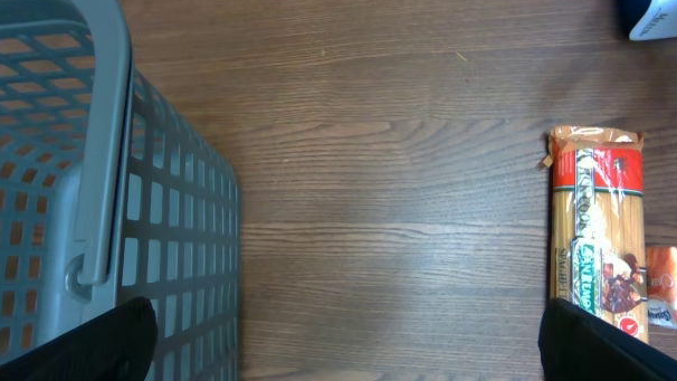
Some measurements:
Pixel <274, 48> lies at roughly 48.2 centimeters from the camera.
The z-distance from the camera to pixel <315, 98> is 46.1 centimeters.
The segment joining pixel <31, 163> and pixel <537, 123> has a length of 58.1 centimeters.
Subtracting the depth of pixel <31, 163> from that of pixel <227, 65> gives 7.8 centimeters.
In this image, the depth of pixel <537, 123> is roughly 41.9 centimeters.
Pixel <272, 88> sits 47.2 centimeters from the camera.
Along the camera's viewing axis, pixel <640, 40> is 42.0 centimeters out.
